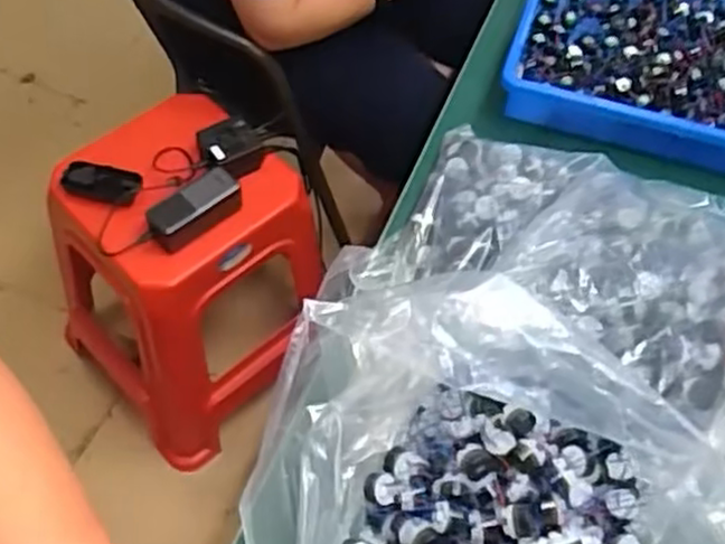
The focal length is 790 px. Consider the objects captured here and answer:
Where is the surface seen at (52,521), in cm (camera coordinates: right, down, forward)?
(-12.4, 9.9, 31.1)

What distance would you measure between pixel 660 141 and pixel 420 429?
16.59 inches

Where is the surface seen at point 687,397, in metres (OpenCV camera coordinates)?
(0.235, 0.091, 0.601)

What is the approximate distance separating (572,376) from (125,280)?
28.66 inches

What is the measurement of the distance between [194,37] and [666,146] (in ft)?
2.350

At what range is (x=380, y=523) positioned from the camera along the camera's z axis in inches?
23.69

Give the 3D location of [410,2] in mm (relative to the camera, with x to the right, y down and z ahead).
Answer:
(91, -523, 1534)

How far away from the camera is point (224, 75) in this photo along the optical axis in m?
1.308

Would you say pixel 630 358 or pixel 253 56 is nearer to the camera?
pixel 630 358

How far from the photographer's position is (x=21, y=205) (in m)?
2.091

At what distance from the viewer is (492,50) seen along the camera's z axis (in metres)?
0.932

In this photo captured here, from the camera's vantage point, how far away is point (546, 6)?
3.331 feet

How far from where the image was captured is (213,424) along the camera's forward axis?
1.362 metres

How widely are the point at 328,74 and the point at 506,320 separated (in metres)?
0.915

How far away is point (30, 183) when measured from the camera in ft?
6.805

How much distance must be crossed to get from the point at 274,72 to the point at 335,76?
0.205 meters

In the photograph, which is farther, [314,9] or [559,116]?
[314,9]

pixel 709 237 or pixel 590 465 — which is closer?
pixel 590 465

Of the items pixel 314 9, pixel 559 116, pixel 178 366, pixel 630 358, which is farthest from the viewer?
pixel 178 366

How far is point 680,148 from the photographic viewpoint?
0.838 m

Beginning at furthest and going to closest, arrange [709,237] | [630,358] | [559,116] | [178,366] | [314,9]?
[178,366] → [314,9] → [559,116] → [709,237] → [630,358]

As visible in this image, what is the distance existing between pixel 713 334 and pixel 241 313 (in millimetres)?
1246

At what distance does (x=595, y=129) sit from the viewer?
2.837 feet
